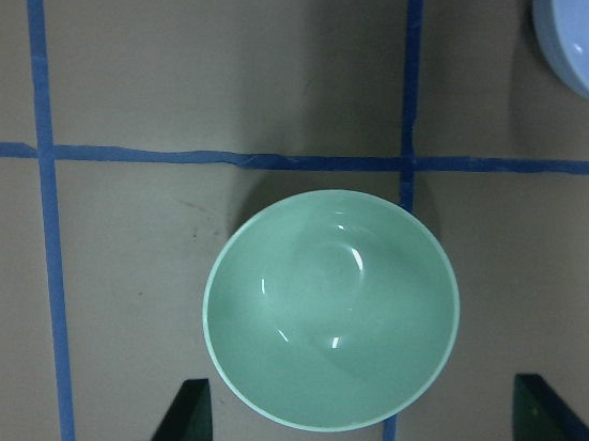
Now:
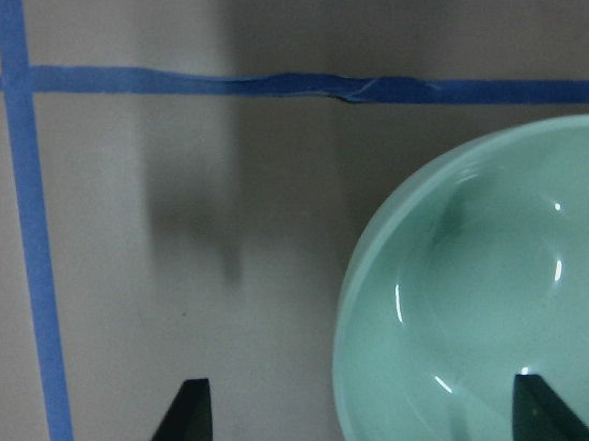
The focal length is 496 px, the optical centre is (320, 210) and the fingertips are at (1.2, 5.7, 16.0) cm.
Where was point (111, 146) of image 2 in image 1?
[99, 191]
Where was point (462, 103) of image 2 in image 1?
[308, 169]
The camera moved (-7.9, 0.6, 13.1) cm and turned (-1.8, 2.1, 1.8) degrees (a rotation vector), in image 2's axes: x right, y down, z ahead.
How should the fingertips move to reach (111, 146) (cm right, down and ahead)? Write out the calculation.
Match in image 1: (99, 191)
Lens distortion: small
Without the rotation = (99, 191) rotated by (1.8, -2.1, -1.8) degrees = (76, 182)
Parallax in y = 182 - 146 = 36 px
Pixels from centre = 182 - 210 = -28 px
Depth = (focal length * move down - pixels from centre * move ahead) / parallax = (496 * 0.6 - (-28) * 13.1) / 36 = (297.6 - (-366.8)) / 36 = 664.4 / 36 = 18.5 cm
Right of the camera = (x - centre x) * depth / focal length = (111 - 320) * 18.5 / 496 = -7.8 cm
Down from the camera = (y - centre y) * depth / focal length = (146 - 210) * 18.5 / 496 = -2.4 cm
From the fingertips = (right, down, depth) - fingertips = (-7.8, -2.4, 18.5) - (1.2, 5.7, 16.0) = (-9.0, -8.1, 2.5) cm
Is that point where the fingertips would close? no
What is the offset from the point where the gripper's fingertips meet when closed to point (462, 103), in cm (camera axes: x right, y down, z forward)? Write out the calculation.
Match in image 1: (308, 169)
Lens distortion: small
Without the rotation = (308, 169) rotated by (1.8, -2.1, -1.8) degrees = (288, 154)
Parallax in x = 288 - 462 = -174 px
Pixels from centre = 288 - 320 = -32 px
Depth = (focal length * move right - pixels from centre * move ahead) / parallax = (496 * (-7.9) - (-32) * 13.1) / (-174) = (-3918.4 - (-419.2)) / (-174) = -3499.2 / (-174) = 20.1 cm
Right of the camera = (x - centre x) * depth / focal length = (462 - 320) * 20.1 / 496 = 5.8 cm
Down from the camera = (y - centre y) * depth / focal length = (103 - 210) * 20.1 / 496 = -4.3 cm
From the fingertips = (right, down, depth) - fingertips = (5.8, -4.3, 20.1) - (1.2, 5.7, 16.0) = (4.6, -10.0, 4.1) cm
Is that point where the fingertips would close? no
